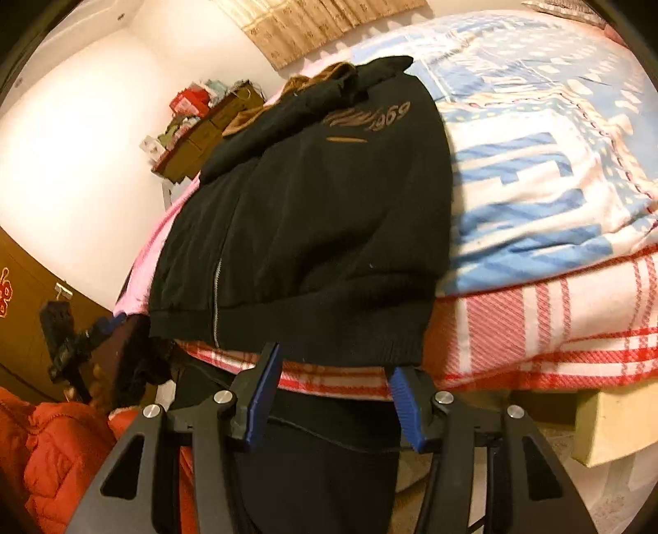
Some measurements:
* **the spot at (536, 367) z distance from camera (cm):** 10
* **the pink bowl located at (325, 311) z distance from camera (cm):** No pink bowl in this image.
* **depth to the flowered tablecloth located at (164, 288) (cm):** No flowered tablecloth in view.
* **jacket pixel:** (321, 230)
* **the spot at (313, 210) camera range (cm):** 17
